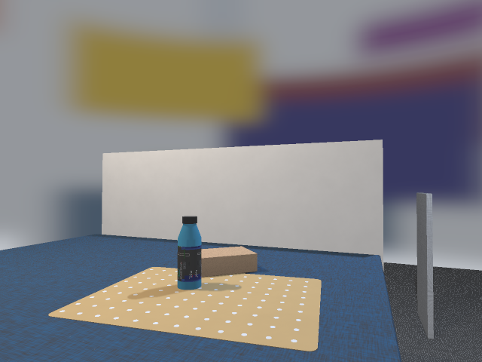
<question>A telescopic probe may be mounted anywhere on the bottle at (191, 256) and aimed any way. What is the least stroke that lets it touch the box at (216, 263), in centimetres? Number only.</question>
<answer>4.1</answer>
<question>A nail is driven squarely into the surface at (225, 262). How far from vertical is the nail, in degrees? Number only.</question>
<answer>90</answer>
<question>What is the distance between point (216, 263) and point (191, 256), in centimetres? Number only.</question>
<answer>11.1</answer>
